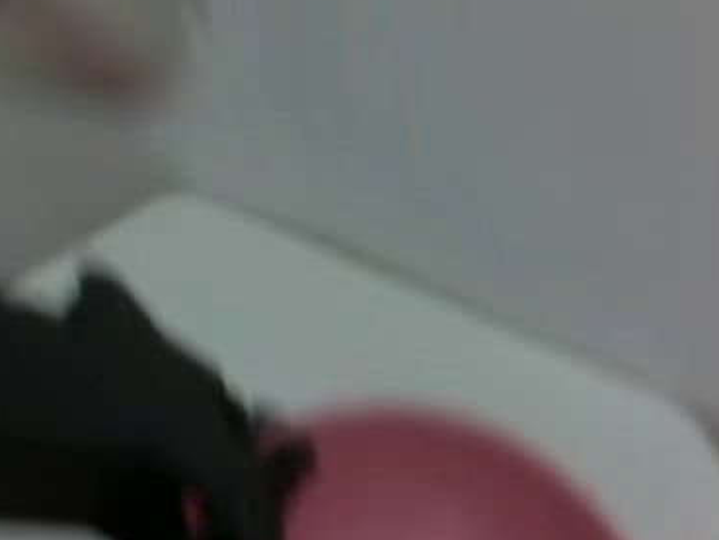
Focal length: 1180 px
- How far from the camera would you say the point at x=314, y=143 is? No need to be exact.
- Approx. 65 cm.
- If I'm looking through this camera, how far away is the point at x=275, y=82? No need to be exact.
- Approx. 65 cm.
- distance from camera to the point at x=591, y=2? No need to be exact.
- Approx. 47 cm.
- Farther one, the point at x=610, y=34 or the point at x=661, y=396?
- The point at x=661, y=396.
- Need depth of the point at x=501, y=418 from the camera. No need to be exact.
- Approx. 55 cm.
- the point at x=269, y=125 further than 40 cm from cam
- Yes.
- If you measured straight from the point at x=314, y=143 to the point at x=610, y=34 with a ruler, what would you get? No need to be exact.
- Approx. 22 cm.
